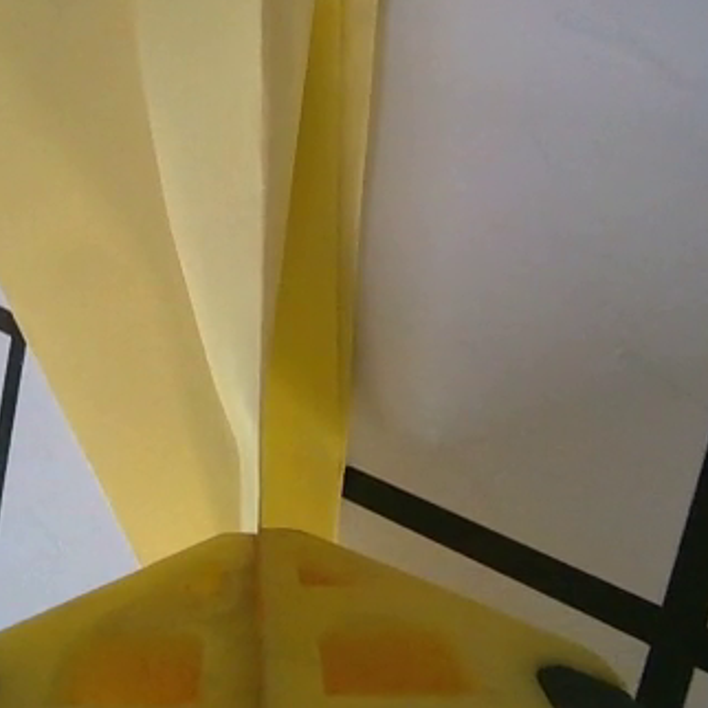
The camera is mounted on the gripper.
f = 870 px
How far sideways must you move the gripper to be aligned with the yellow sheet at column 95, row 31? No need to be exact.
2 cm to the left
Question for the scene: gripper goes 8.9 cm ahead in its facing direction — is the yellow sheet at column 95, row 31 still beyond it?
no
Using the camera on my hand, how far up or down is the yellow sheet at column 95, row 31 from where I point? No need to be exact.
5 cm up
